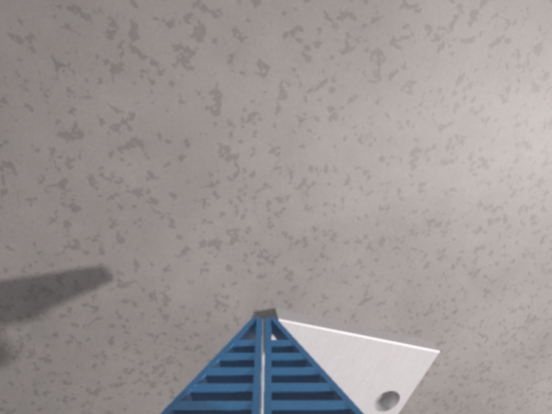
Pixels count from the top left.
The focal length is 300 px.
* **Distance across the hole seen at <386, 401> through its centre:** 0.8 inches
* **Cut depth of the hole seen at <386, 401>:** 0.3 inches
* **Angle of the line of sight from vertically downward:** 22 degrees
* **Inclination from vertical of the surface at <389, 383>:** 90 degrees
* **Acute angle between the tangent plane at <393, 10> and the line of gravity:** 90 degrees
